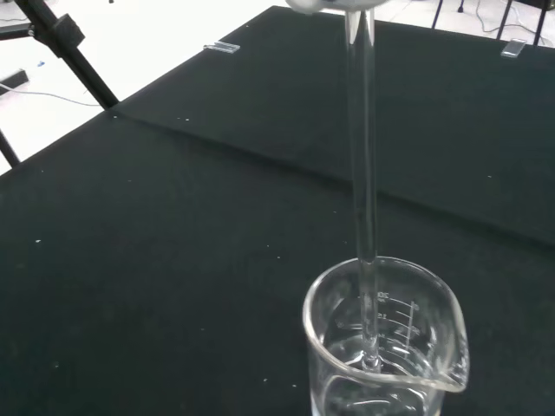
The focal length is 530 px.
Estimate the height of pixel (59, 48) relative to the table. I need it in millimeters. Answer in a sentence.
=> It's 62 millimeters up.
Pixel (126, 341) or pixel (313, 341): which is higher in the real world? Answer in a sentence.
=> Pixel (313, 341) is higher.
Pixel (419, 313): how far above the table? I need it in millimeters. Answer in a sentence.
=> It's 73 millimeters up.
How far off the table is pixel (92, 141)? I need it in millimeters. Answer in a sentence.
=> Its height is 0 millimeters.
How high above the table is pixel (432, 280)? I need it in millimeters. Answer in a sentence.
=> Its height is 97 millimeters.
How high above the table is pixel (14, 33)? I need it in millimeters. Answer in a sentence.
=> Its height is 78 millimeters.
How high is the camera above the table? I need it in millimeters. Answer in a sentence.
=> It's 284 millimeters up.
